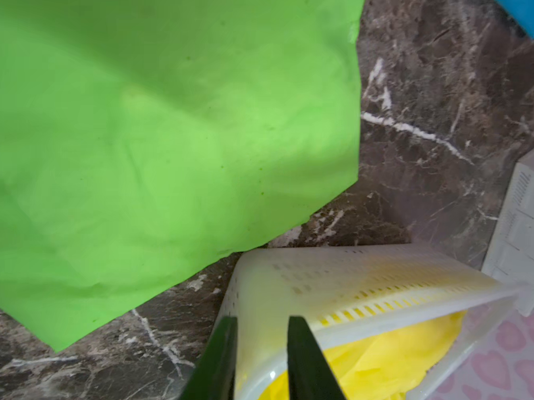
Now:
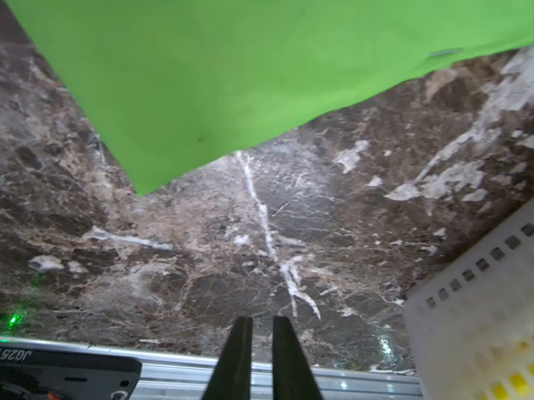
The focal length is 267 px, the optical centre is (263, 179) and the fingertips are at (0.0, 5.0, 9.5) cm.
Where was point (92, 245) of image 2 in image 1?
[10, 371]
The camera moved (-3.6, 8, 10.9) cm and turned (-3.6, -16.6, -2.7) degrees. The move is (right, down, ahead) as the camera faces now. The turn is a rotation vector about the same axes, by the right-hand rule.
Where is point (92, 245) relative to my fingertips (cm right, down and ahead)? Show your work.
In image 1: (10, 371)
Lens distortion: small, but non-square pixels can throw off triangulation
Depth ≈ 14.8 cm
Right of the camera ≈ -9.5 cm
Down from the camera ≈ 3.5 cm
Offset = (right, down, depth) - fingertips = (-9.5, 3.5, 14.8) - (0.0, 5.0, 9.5) = (-9.5, -1.5, 5.3) cm
Between the fingers? no
